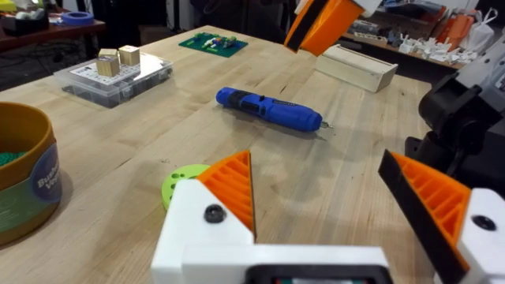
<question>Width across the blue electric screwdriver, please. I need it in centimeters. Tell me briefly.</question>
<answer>4.2 centimetres, roughly.</answer>
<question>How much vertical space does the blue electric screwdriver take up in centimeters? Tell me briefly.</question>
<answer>It stands 3.9 centimetres high.</answer>
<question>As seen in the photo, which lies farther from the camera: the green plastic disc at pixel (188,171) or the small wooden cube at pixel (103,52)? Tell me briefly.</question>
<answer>The small wooden cube is the more distant one.</answer>
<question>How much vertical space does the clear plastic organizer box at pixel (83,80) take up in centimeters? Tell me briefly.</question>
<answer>Its top is 3.8 centimetres up.</answer>
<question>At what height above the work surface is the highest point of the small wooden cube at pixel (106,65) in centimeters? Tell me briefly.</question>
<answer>It reaches 6.7 centimetres.</answer>
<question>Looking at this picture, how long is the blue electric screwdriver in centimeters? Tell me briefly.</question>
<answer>Best guess, 22.8 centimetres.</answer>
